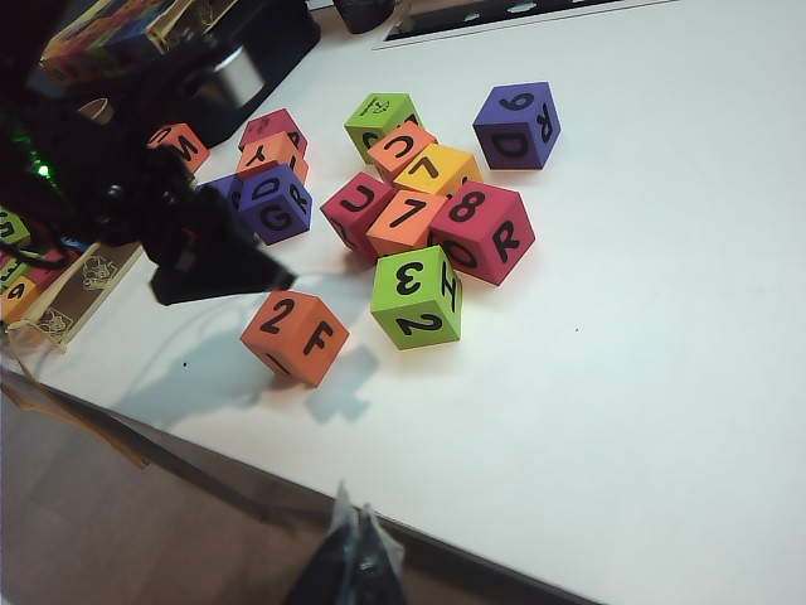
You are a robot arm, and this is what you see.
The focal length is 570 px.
Estimate the true distance between the green block at 416,296 and the orange block at 296,335. No need to be exact. Reply in plain English. They're about 95 mm apart.
Is the orange block at 296,335 more than 28 mm wide, edge to edge? yes
Tell me the distance between the camera and the orange block at 296,335. No need to be exact. Reply in plain English. It's 413 mm away.
